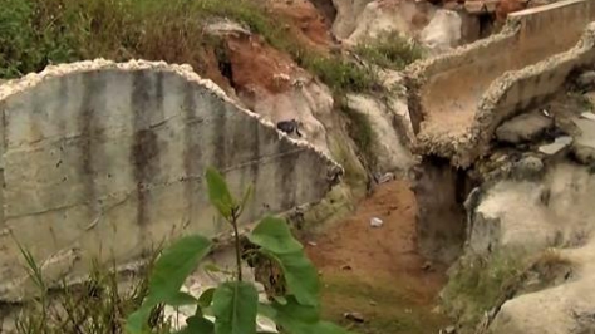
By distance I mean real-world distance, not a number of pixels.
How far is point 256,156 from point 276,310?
4.20 m

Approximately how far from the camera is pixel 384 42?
464 inches

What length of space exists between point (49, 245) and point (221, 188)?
3.07 m

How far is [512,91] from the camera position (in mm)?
7316

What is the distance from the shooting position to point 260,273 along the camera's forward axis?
20.4 ft

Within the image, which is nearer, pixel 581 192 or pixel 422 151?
pixel 581 192

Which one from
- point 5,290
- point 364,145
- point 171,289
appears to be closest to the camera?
point 171,289

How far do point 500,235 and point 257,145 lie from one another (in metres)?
1.80

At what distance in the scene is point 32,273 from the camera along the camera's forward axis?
15.7 feet

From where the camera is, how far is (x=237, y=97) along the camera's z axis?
857cm

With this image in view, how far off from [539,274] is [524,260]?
0.29m

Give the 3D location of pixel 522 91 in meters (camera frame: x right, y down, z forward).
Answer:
(1.77, -0.60, 7.44)

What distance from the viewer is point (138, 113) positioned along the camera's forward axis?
5784 millimetres

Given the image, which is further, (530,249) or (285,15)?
(285,15)

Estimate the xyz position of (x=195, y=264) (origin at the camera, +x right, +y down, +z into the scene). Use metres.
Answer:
(-0.27, 0.26, 2.55)

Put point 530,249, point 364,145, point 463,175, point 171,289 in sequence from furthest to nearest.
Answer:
point 364,145 > point 463,175 > point 530,249 > point 171,289

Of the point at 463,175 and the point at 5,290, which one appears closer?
the point at 5,290

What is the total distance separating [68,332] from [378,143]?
19.7ft

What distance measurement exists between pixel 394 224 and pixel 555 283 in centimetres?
286

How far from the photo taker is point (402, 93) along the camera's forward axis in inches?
402

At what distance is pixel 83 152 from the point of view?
5478 millimetres

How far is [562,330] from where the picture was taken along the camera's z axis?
17.3ft

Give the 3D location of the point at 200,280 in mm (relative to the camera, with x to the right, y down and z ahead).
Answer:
(-624, 725, 6086)
